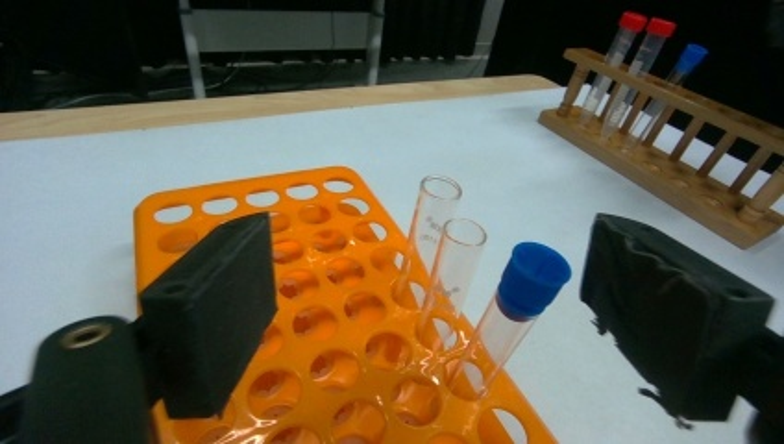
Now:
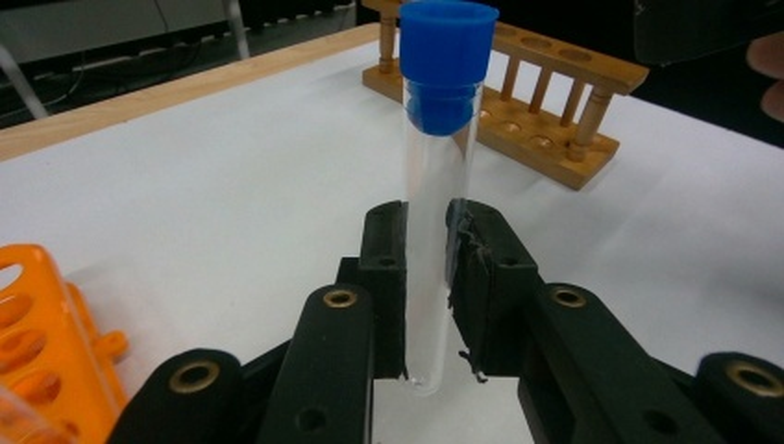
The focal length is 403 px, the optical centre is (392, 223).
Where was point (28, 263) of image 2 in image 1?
[354, 181]
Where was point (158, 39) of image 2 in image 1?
[300, 53]
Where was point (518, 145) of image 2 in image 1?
[689, 199]
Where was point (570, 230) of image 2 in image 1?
hidden
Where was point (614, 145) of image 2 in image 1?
[782, 220]
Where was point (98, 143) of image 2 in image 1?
[335, 118]
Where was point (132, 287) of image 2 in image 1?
hidden
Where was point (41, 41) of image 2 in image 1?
[220, 38]
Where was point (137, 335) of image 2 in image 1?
hidden
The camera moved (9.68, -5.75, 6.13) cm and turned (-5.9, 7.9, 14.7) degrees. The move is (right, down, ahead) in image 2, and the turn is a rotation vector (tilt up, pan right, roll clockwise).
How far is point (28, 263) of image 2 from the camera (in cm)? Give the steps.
Same point in image 1: (354, 181)
Lens distortion: small
Without the rotation = (354, 181) rotated by (5.9, -7.9, -14.7) degrees = (281, 156)
Shift in x = 281 − 28 = 253 px
Pixels from centre = 281 − 392 = -111 px
Depth = (focal length × move right − pixels from centre × move ahead) ÷ shift = (403 × 9.68 − (-111) × 6.13) ÷ 253 = (3901.04 − (-680.43)) ÷ 253 = 4581.47 ÷ 253 = 18.1 cm
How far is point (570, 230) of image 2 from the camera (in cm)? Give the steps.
Same point in image 1: hidden, so can't triangulate
Depth by eye ≈ 27.3 cm
